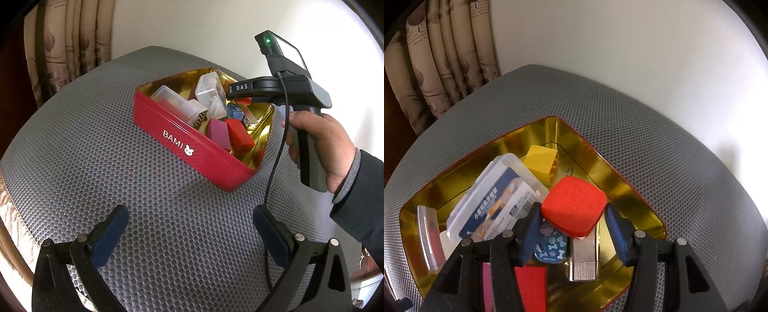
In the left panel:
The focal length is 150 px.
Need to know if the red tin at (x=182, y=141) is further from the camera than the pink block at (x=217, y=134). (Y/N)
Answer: N.
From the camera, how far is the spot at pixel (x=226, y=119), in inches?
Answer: 10.2 inches.
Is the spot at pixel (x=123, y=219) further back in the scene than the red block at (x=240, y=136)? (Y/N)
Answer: N.
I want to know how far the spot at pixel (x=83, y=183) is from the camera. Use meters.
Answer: 0.149 meters.
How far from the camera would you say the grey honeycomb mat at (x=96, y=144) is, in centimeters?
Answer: 18.2 centimeters.
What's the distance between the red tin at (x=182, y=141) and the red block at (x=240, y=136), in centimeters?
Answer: 11.4 centimeters.
